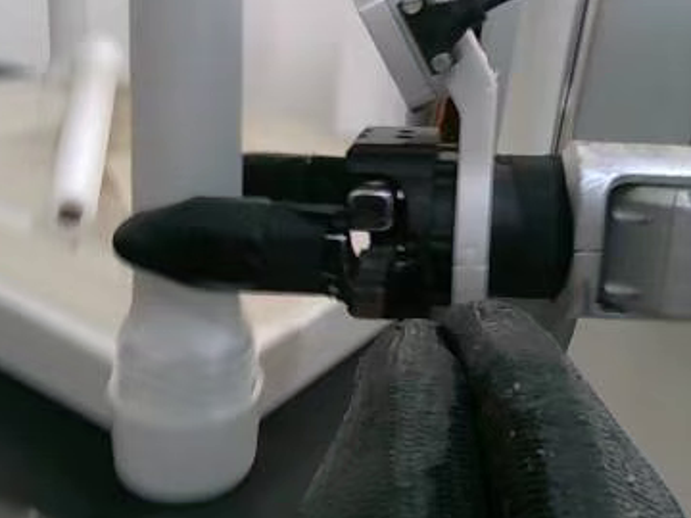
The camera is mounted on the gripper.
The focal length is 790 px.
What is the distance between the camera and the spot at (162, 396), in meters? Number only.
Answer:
0.257
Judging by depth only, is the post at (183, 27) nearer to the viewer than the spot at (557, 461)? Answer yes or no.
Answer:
no
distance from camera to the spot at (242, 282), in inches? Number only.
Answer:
9.4
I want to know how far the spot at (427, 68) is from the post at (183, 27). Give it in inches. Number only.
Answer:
2.9
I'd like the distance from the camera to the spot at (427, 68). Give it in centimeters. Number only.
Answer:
22.2
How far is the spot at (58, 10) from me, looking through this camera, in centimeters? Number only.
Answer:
65.4
